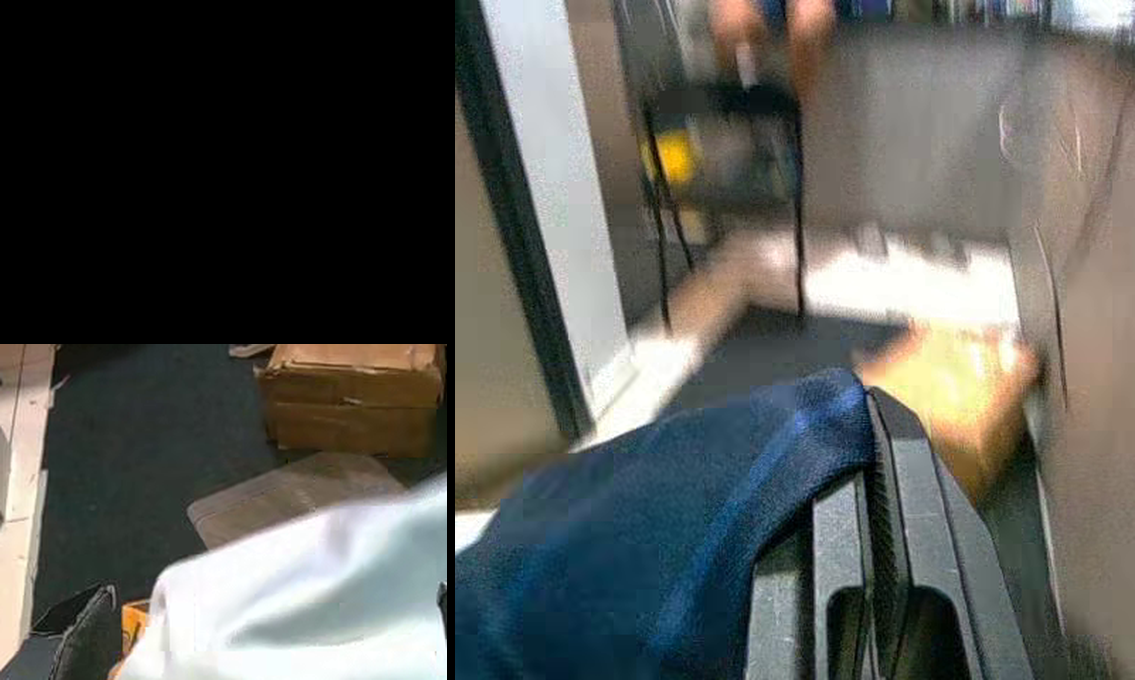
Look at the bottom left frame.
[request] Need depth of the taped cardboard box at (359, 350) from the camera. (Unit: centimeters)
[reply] From where the picture was taken, the taped cardboard box at (359, 350) is about 100 cm away.
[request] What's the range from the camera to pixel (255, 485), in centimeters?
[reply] In this image, the depth of pixel (255, 485) is roughly 106 cm.
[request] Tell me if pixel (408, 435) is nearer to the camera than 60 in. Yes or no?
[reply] Yes
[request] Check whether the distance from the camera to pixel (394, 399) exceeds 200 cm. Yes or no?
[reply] No
